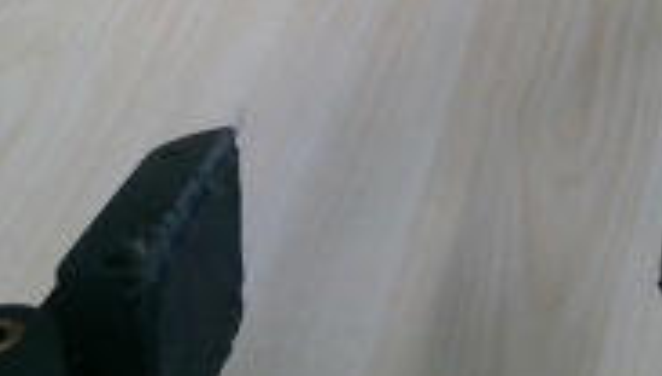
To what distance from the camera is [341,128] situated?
0.735 feet

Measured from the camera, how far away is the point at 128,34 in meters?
0.25

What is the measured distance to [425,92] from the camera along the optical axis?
0.23m

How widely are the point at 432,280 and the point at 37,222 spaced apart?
0.10 metres

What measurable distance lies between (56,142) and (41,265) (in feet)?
0.13

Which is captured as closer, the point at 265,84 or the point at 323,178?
the point at 323,178

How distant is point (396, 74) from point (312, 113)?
29 mm

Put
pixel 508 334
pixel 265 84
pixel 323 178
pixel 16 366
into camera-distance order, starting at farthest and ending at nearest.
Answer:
pixel 265 84, pixel 323 178, pixel 508 334, pixel 16 366

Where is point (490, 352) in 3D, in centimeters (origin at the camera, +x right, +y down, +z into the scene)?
(3.8, 3.8, 18.4)

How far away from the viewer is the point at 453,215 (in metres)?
0.21

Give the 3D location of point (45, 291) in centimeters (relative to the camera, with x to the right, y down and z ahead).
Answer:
(-7.0, 2.5, 20.1)

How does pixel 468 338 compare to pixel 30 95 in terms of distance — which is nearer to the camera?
pixel 468 338

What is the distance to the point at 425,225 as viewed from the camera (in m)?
0.20

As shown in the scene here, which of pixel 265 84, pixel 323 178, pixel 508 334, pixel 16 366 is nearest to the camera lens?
pixel 16 366

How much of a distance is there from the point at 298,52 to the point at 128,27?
56mm

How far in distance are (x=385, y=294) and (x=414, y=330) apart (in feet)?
0.04

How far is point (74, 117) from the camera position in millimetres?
232

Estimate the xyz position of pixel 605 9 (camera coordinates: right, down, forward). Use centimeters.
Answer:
(8.9, -5.8, 24.5)

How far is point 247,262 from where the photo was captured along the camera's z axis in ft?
0.66

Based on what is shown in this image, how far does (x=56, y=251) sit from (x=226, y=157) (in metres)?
0.13

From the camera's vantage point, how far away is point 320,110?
0.23 meters

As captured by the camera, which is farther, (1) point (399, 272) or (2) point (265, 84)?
(2) point (265, 84)

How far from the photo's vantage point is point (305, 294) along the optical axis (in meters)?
0.20
